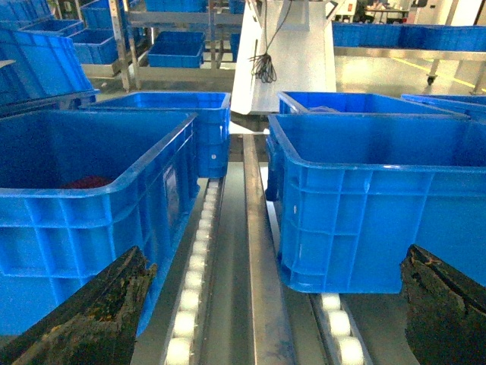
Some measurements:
If you stretched a string from the blue box at x=83, y=206 straight to the steel rail at x=259, y=252, how long would it be? Use centimetres. Number only.
22.9

Compare the depth of the spot at x=16, y=93 and the spot at x=77, y=325; which is closer to the camera?
spot at x=77, y=325

What is the depth value of the blue box at x=83, y=206? Use centimetres. Number only.
23.0

Can you tell how far the steel rail at x=259, y=252 is from the camera? Use centimetres. Number only.
40.0

please estimate depth for the spot at x=438, y=322
Use centimetres. Number only.
8.2

Out of the spot at x=319, y=65 and the spot at x=177, y=178, which is closer in?
spot at x=177, y=178

